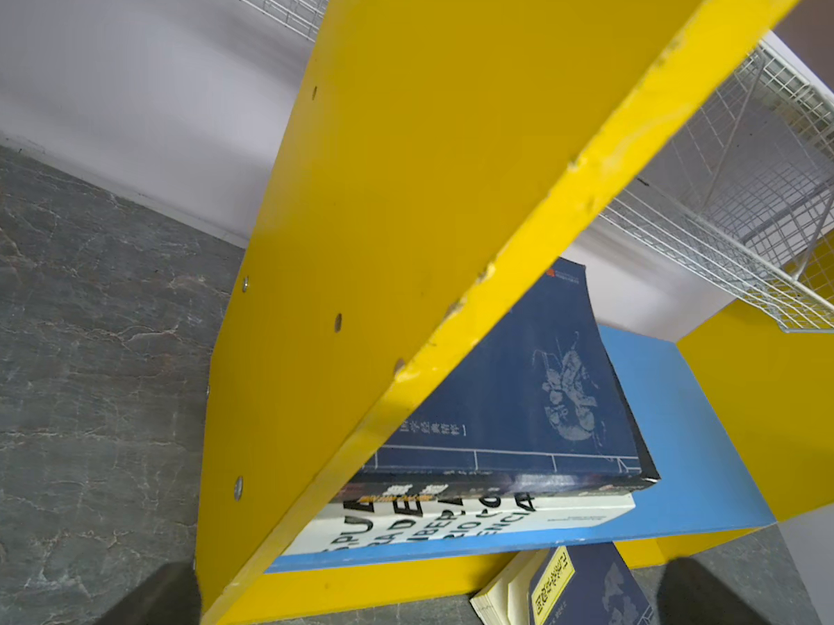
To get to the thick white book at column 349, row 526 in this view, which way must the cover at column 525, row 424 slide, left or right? Left.
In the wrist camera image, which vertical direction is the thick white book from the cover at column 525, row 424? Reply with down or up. Down.
